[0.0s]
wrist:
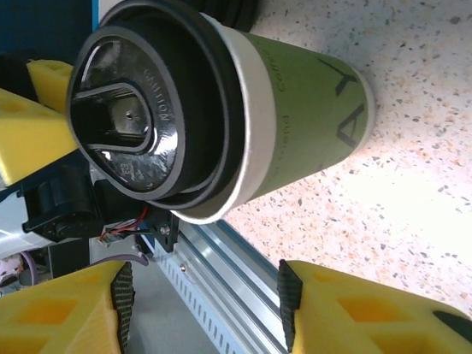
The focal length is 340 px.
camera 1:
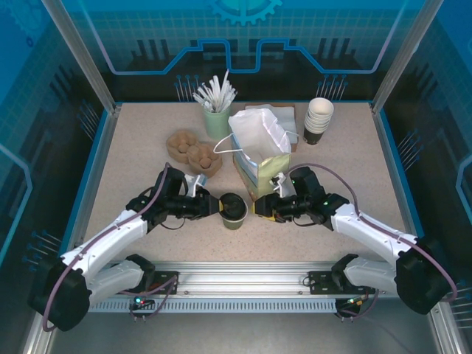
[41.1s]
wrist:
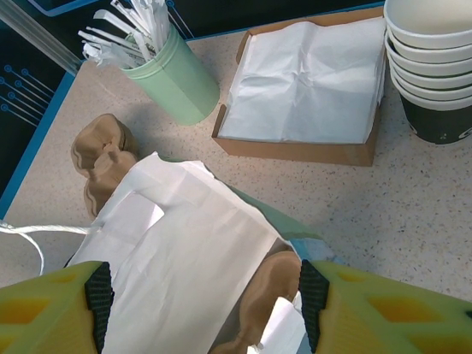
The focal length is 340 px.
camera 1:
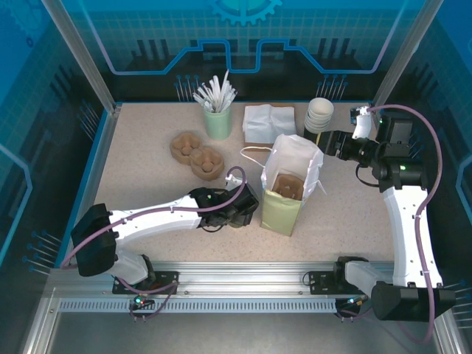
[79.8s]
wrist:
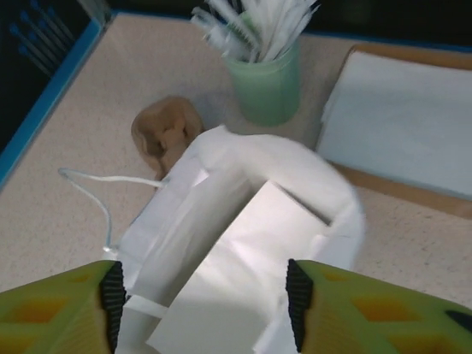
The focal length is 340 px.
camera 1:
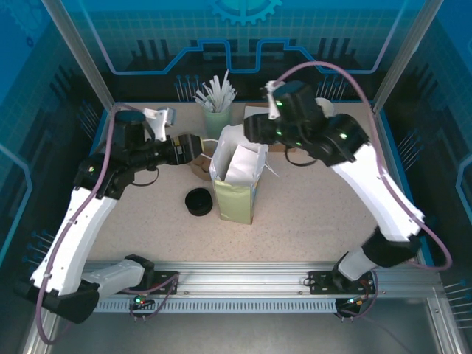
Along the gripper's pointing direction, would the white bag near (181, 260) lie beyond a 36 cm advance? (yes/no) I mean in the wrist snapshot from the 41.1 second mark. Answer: no
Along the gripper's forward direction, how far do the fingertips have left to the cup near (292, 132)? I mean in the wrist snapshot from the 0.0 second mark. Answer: 4.5 cm
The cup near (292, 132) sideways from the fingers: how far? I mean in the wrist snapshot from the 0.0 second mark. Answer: 3.2 cm right
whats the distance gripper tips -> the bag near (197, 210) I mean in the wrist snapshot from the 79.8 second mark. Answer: 24.8 cm
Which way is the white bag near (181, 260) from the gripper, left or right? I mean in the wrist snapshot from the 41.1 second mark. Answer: left
